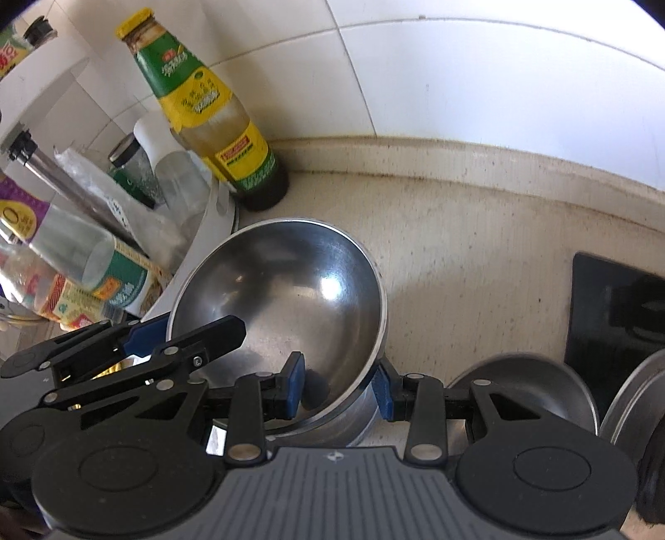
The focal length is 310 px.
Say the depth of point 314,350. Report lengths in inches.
Depth: 6.1 inches.

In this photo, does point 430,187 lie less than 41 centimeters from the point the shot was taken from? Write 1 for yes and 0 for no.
1

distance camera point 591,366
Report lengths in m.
That's 0.165 meters.

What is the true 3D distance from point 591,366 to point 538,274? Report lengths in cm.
8.9 centimeters or so.

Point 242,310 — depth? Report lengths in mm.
I'd estimate 166 millimeters.

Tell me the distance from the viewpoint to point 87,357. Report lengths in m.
Somewhere near 0.122 meters.

